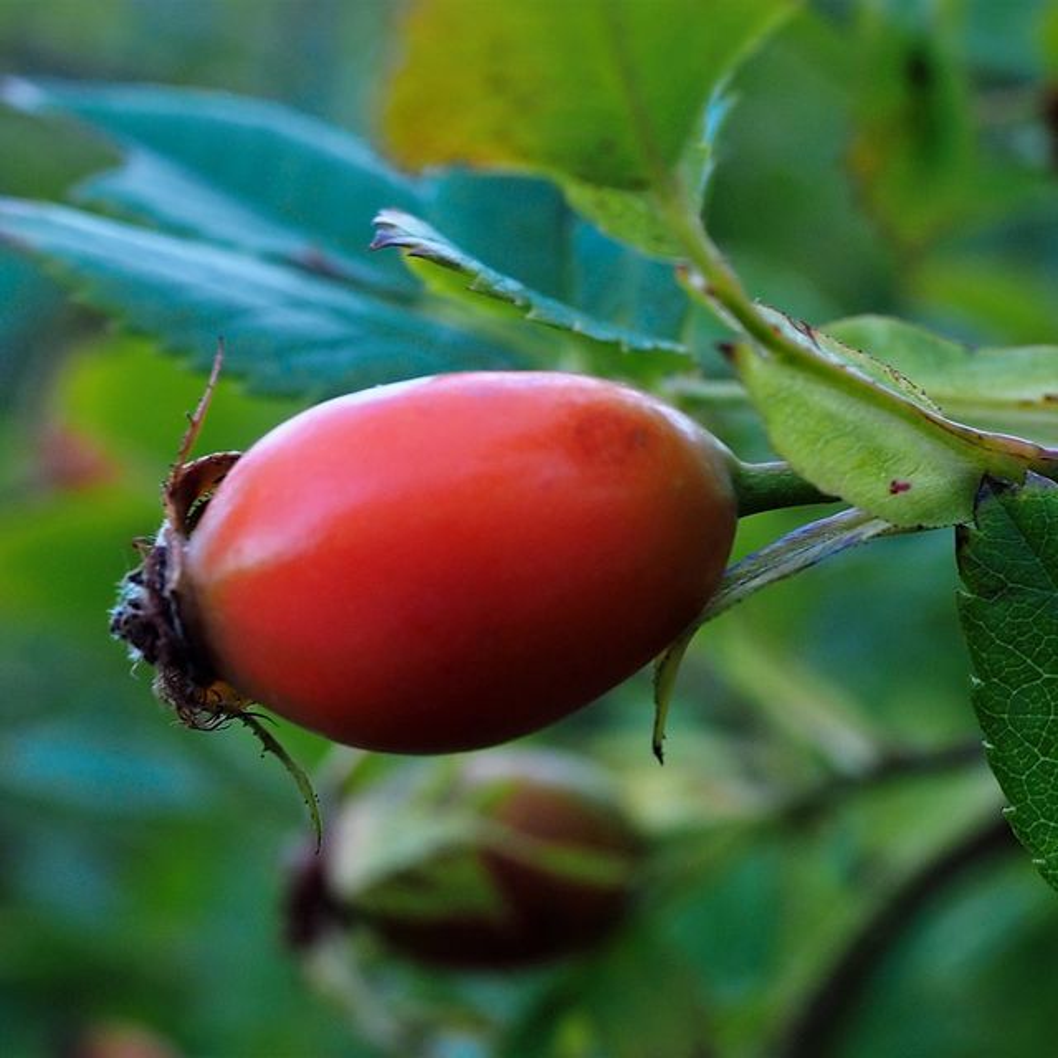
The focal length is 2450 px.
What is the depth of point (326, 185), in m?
0.121
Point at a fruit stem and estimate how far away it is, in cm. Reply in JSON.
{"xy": [771, 488], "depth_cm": 8.5}
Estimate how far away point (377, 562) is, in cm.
7.9
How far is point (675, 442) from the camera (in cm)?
8.3
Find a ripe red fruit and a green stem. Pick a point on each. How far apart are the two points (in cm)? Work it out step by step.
Ripe red fruit: pixel (447, 556), depth: about 7.9 cm
Green stem: pixel (716, 275), depth: about 8.2 cm
Offset in the image plane: about 1.3 cm
Depth offset = 8.2 - 7.9 = 0.3 cm
Distance = sqrt(offset in the image plane^2 + depth offset^2) = sqrt(1.3^2 + 0.3^2) = 1.3 cm
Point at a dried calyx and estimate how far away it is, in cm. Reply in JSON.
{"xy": [164, 604], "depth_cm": 8.5}
